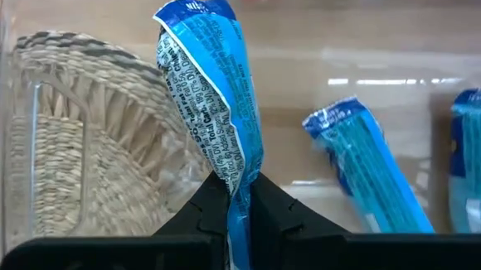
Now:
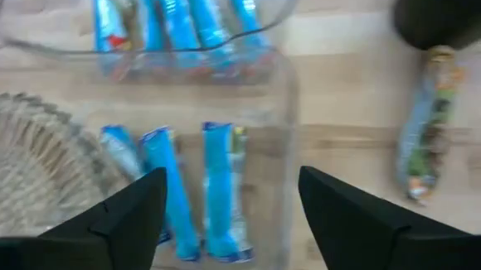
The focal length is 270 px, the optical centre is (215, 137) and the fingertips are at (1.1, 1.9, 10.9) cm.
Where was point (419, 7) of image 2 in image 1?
out of view
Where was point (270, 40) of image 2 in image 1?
out of view
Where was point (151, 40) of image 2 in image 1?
out of view
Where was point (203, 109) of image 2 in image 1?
[438, 59]
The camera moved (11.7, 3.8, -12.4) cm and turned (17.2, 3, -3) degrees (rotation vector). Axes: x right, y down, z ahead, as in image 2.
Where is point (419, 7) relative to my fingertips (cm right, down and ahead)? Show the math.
Match in image 1: out of view, so can't triangulate
Depth ~ 21.4 cm
Right of the camera ~ 16.4 cm
Down from the camera ~ -10.5 cm
Offset = (right, down, depth) - fingertips = (16.4, -10.5, 21.4) - (1.1, 1.9, 10.9) = (15.3, -12.4, 10.5) cm
Between the fingers? no
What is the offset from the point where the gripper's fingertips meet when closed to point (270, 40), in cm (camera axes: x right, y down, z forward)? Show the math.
Match in image 1: out of view, so can't triangulate
Depth ~ 28.7 cm
Right of the camera = (x - centre x) * depth / focal length = (270 - 215) * 28.7 / 270 = 5.8 cm
Down from the camera = (y - centre y) * depth / focal length = (40 - 137) * 28.7 / 270 = -10.3 cm
Offset = (right, down, depth) - fingertips = (5.8, -10.3, 28.7) - (1.1, 1.9, 10.9) = (4.7, -12.2, 17.8) cm
Between the fingers? no
